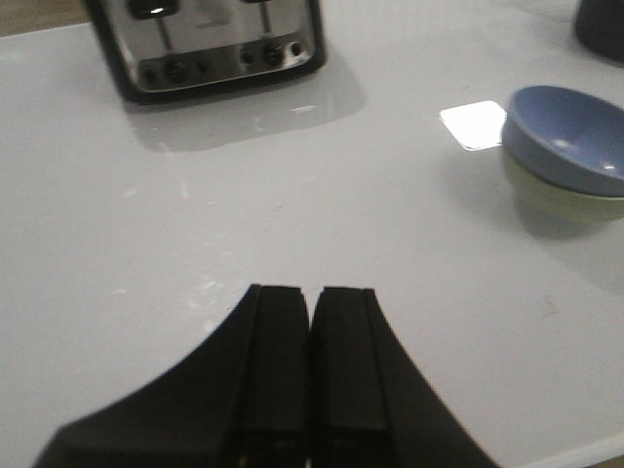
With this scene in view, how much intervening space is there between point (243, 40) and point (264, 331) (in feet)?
1.699

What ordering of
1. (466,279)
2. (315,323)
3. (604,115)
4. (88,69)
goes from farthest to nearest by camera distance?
(88,69), (604,115), (466,279), (315,323)

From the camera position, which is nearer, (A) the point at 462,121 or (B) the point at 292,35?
(A) the point at 462,121

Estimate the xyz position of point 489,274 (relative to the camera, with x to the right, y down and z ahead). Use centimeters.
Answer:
(14.2, 5.0, 38.5)

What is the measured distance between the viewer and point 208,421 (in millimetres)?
68

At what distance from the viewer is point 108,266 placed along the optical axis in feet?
1.360

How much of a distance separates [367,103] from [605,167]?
0.258 metres

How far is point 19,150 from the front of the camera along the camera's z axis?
0.546 meters

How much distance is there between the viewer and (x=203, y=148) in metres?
0.528

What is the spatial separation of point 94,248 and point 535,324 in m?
0.370

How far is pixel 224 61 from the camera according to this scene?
563 millimetres

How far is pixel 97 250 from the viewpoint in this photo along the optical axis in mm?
429

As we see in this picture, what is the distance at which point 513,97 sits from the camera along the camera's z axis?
410mm

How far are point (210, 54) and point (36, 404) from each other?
394 millimetres

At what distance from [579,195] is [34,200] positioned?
1.620 feet

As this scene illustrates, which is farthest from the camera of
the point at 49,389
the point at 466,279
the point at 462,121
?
the point at 462,121

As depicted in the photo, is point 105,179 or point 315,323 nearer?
point 315,323

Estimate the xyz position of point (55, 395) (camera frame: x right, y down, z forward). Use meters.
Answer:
(-0.178, 0.127, 0.333)

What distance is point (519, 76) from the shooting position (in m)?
0.595

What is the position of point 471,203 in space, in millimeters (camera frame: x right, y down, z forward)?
(146, -8, 442)

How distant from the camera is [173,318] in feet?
1.221

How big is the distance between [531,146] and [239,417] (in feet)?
1.158

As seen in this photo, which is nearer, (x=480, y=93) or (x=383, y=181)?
(x=383, y=181)
